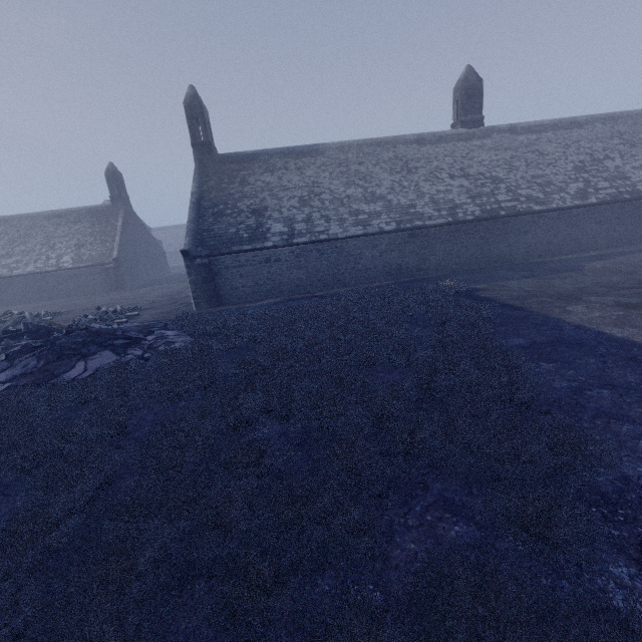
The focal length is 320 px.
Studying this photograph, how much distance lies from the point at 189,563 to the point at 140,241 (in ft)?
136

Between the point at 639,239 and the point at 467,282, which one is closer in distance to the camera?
the point at 467,282

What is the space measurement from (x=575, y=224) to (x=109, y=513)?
25060 mm

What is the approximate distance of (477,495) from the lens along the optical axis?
13.0 feet

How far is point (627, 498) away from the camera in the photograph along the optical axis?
3.67 meters

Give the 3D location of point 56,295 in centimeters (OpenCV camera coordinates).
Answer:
(-2620, -254, 3181)

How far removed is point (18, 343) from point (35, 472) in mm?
13403

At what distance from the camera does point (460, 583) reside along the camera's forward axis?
281 cm

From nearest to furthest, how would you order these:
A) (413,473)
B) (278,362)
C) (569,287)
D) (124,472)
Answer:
1. (413,473)
2. (124,472)
3. (278,362)
4. (569,287)

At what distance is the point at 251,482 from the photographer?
13.7ft

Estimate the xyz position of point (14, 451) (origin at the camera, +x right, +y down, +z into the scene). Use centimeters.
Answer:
(-525, 224, 550)

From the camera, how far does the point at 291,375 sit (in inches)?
279

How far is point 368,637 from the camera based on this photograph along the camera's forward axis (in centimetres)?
258

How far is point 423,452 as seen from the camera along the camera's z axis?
4.41 metres

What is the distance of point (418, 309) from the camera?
1122 centimetres

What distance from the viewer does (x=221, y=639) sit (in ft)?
8.89

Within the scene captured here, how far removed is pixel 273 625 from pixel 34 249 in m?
42.4

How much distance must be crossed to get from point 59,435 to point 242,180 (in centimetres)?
1821

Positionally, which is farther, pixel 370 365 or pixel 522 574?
pixel 370 365

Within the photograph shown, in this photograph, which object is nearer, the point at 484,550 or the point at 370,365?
the point at 484,550

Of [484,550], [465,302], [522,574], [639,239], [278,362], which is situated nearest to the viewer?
[522,574]

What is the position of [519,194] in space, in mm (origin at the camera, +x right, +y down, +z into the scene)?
(12006, -7690, 19453)

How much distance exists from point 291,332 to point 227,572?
7.38 m
